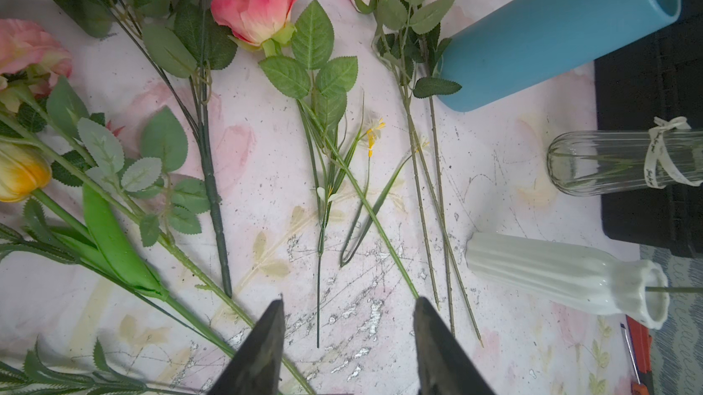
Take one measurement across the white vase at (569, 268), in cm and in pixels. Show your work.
Real span ≈ 5.6 cm
Opposite edges: (561, 303), (576, 245)
Span in the image = sqrt((576 - 561)^2 + (303 - 245)^2) = 60 px
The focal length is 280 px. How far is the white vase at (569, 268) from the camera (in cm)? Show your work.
Depth = focal length * real span / span in the image = 280 * 5.6 / 60 = 26.1 cm
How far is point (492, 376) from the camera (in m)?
0.39
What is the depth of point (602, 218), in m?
0.54
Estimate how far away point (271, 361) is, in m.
0.08
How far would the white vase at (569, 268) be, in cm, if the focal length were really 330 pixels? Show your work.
Depth = focal length * real span / span in the image = 330 * 5.6 / 60 = 30.8 cm
